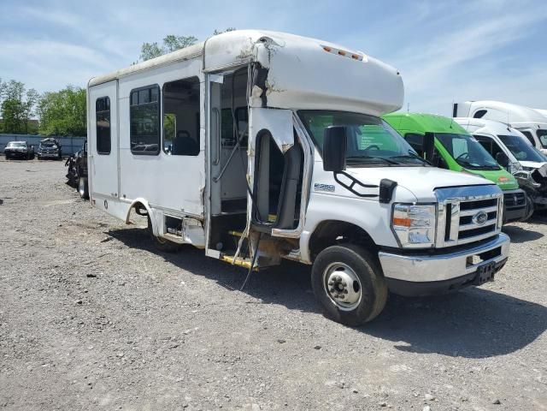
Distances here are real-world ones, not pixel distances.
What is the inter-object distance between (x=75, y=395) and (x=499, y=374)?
3412 millimetres

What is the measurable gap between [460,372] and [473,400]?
0.44 meters

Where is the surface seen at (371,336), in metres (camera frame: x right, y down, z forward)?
(0.97, 1.30, 4.84)

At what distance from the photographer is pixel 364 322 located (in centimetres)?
490

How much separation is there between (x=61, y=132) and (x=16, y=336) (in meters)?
67.2

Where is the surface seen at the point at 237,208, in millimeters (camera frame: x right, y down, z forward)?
(-492, 41, 6629)

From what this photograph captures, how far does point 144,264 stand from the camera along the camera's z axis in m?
7.50

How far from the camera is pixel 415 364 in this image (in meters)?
4.27

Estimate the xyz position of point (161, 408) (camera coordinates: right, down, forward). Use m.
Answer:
(-0.81, 1.46, 3.52)

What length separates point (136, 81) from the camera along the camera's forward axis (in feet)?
25.1

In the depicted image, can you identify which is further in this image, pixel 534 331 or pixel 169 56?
pixel 169 56

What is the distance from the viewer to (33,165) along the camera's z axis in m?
32.2

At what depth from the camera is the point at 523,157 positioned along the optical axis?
1202cm

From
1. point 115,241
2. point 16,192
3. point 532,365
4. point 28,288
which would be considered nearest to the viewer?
point 532,365

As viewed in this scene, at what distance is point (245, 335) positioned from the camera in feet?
15.8

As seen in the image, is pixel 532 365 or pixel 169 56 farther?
pixel 169 56

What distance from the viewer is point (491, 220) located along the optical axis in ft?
17.0

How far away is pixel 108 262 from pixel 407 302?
14.7 feet

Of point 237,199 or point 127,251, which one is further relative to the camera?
point 127,251

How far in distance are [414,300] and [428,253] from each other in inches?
62.2

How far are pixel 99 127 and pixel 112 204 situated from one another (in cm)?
147

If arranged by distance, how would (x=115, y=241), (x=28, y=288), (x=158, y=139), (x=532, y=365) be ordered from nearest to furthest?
(x=532, y=365), (x=28, y=288), (x=158, y=139), (x=115, y=241)

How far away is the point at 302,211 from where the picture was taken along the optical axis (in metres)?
5.34
